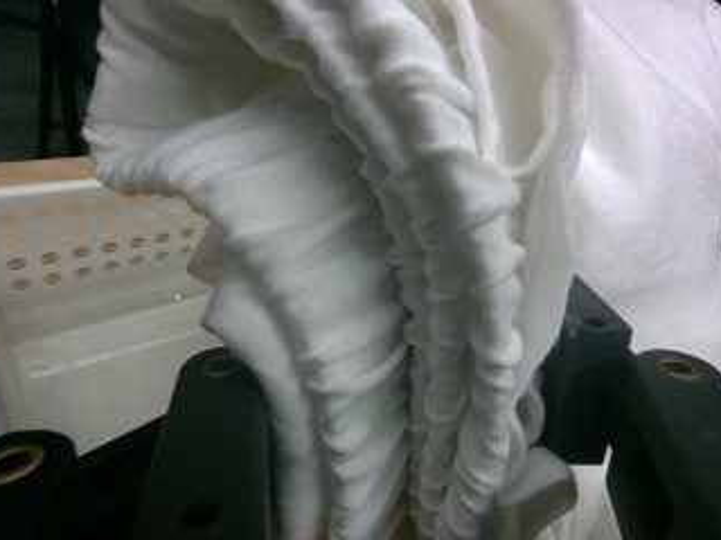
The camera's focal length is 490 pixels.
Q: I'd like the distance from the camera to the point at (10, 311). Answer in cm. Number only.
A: 26.9
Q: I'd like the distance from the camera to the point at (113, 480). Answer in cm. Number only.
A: 6.6
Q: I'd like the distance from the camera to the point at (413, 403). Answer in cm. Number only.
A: 7.6
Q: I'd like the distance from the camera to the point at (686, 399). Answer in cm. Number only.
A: 6.3
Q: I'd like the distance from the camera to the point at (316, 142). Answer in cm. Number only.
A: 7.2
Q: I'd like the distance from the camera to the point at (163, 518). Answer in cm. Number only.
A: 4.9
